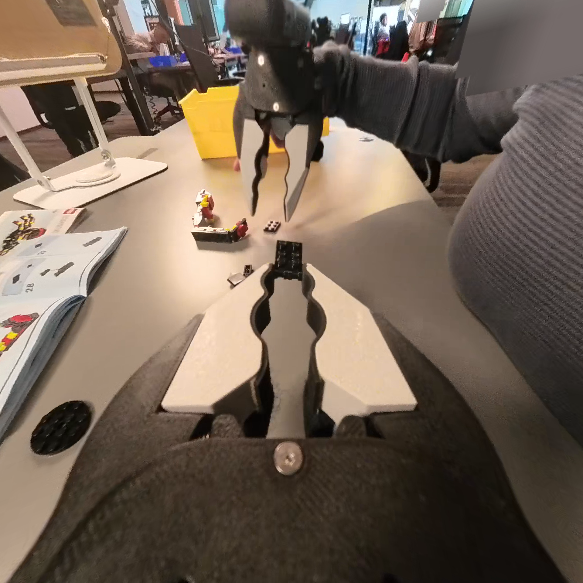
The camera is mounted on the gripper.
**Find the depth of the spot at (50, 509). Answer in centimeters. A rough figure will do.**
13 centimeters.

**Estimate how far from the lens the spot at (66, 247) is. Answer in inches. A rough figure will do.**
12 inches.

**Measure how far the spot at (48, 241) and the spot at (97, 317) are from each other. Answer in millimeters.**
177 millimeters.

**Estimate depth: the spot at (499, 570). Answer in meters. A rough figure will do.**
0.04 meters.

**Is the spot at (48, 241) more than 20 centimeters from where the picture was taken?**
Yes.

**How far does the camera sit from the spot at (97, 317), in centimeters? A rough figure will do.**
23 centimeters.

